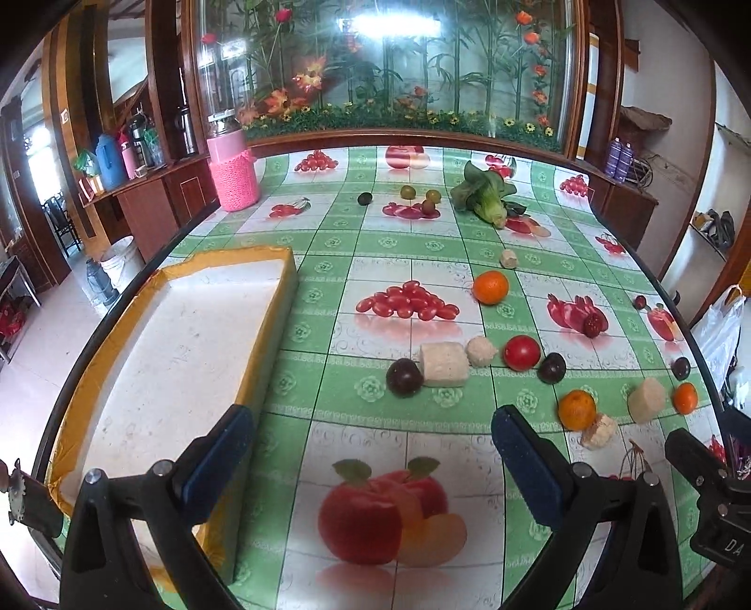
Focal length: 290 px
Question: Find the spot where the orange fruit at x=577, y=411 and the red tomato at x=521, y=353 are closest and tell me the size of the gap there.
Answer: 0.04 m

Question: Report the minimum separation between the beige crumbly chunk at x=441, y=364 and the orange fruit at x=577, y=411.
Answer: 0.08 m

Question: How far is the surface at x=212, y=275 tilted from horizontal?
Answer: 82 deg

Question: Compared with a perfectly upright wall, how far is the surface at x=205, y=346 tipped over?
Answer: 89 deg

